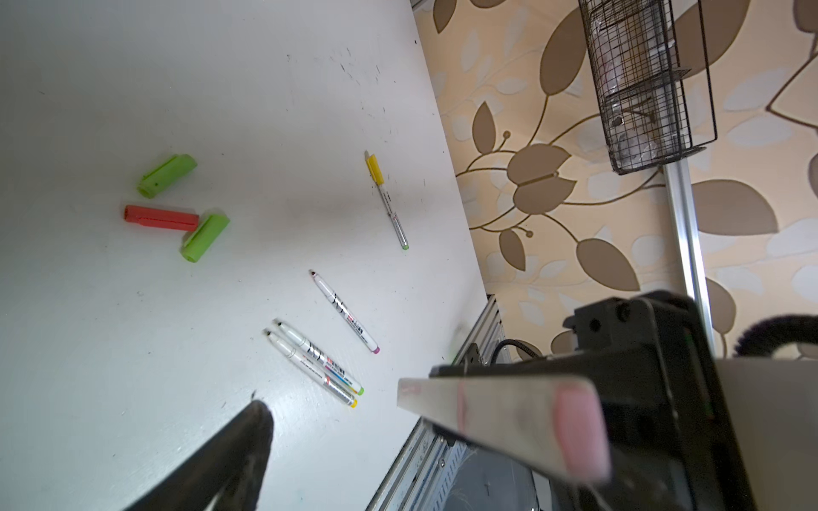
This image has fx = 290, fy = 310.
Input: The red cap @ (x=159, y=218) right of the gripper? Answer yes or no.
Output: No.
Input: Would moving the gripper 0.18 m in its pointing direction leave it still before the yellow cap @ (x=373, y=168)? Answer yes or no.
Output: Yes.
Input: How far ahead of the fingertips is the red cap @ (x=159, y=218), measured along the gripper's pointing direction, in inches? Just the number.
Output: 4.9
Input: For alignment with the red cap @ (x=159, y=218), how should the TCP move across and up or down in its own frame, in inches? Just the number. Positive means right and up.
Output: [-6.7, 0.8]
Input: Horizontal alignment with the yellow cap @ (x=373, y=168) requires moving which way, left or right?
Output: left
